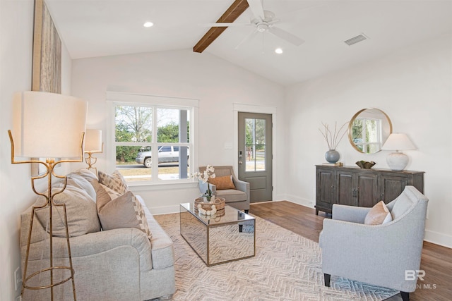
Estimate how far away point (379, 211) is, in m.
2.295
